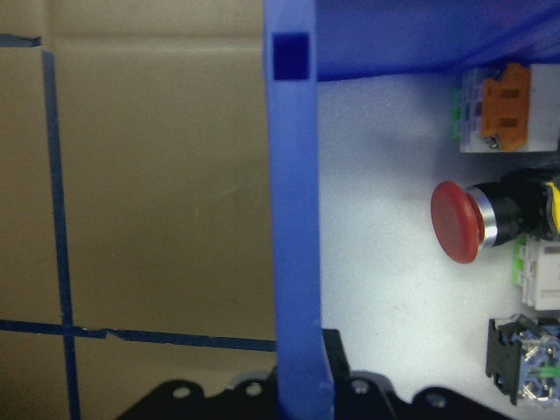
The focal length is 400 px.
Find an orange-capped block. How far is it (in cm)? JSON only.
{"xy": [502, 109], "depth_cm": 23.6}
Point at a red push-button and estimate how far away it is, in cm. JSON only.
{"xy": [459, 221], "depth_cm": 23.8}
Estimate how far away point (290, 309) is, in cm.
9.6
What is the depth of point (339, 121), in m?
0.272
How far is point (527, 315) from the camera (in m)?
0.287
